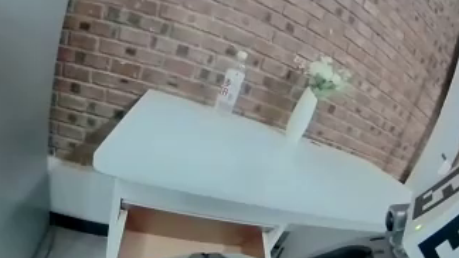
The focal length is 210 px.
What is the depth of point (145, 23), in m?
0.657
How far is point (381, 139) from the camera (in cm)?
104.8
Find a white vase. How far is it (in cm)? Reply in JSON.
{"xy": [302, 115], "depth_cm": 73.1}
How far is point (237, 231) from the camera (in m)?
0.412
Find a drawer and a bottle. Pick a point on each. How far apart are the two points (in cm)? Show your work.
Drawer: at (153, 236), depth ~ 42.9 cm
Bottle: at (230, 92), depth ~ 68.2 cm
Gap across the image ~ 41.7 cm
Depth gap = 68.2 - 42.9 = 25.3 cm
Straight-line distance = sqrt(gap across the image**2 + depth gap**2) = sqrt(41.7**2 + 25.3**2) = 48.8 cm
